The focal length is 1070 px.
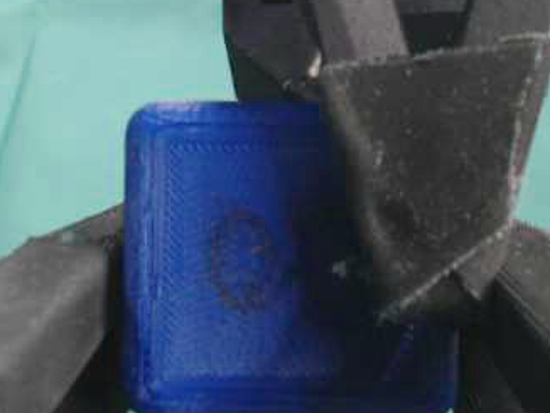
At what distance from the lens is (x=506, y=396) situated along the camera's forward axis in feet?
0.44

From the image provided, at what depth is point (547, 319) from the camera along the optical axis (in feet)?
0.37

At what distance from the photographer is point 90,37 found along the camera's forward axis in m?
0.57

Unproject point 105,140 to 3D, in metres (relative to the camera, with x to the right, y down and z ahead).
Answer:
(-0.083, -0.032, 0.525)

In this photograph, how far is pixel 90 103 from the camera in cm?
54.0

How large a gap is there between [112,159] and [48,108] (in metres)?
0.05

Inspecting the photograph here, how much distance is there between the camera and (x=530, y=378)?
0.11 m

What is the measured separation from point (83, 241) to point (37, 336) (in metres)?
0.03

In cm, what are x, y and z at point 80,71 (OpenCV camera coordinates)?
(-10.1, -7.0, 55.3)

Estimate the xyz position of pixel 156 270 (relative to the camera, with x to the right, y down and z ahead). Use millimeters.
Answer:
(-14, 8, 129)

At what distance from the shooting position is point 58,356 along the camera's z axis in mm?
116

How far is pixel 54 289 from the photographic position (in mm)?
117

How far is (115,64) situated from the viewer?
0.56 metres

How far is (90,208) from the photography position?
49.9cm
